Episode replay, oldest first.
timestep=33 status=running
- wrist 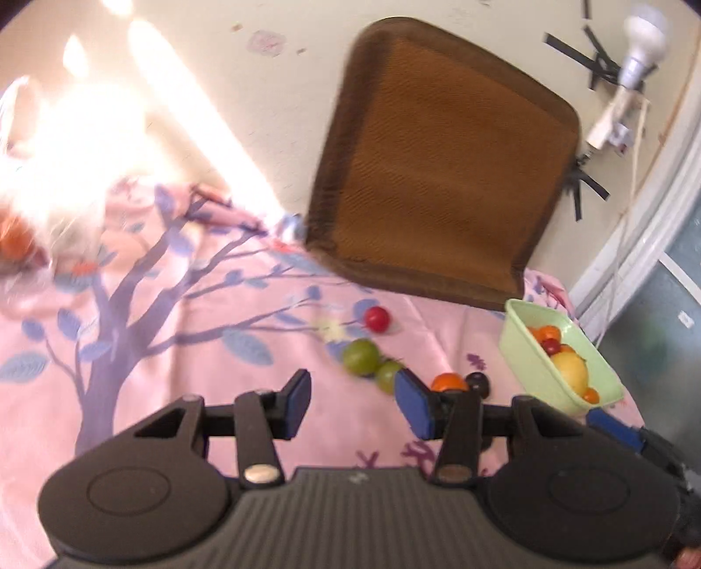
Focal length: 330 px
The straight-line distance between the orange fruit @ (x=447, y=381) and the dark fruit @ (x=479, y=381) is 0.05 meters.
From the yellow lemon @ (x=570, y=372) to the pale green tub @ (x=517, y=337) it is 0.08 meters.
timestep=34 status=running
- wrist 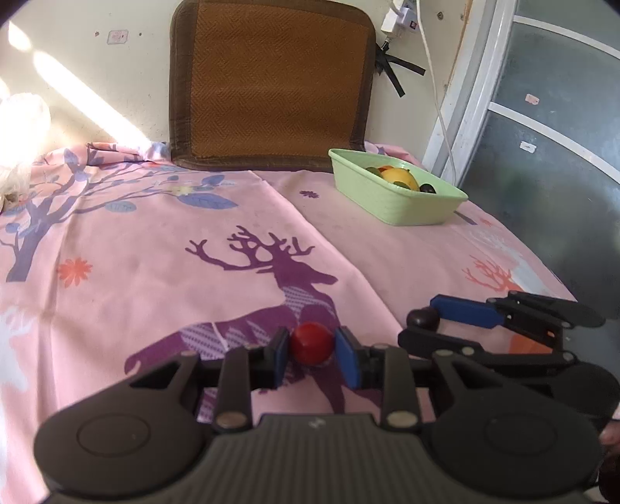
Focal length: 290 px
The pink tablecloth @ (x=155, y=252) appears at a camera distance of 0.21 meters.
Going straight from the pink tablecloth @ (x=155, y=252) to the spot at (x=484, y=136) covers 0.73 meters.
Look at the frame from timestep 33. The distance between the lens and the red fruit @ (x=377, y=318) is 0.30 meters.
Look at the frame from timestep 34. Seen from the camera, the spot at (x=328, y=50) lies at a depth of 0.42 meters.
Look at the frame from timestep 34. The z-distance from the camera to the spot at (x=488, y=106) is 0.54 meters.
